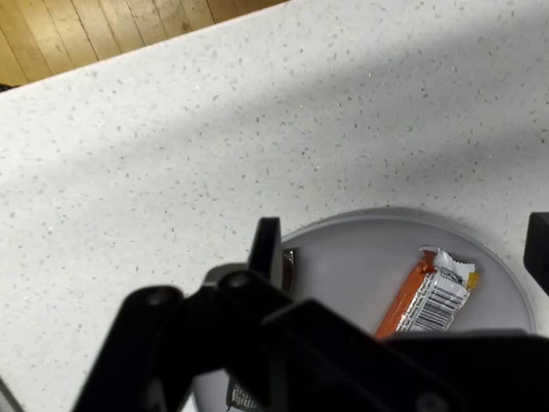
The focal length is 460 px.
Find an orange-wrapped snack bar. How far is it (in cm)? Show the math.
Pixel: (431, 295)
Edges: (401, 288), (454, 317)
Size in pixels = sqrt((454 - 401)^2 + (317 - 288)^2) = 60 px
Real size ≈ 4.2 cm
Depth = focal length * real size / size in pixels = 460 * 4.2 / 60 = 32.2 cm
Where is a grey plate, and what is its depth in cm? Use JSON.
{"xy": [356, 256], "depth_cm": 32.8}
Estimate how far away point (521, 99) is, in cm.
30.1
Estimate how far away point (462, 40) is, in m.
0.28
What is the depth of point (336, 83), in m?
0.29
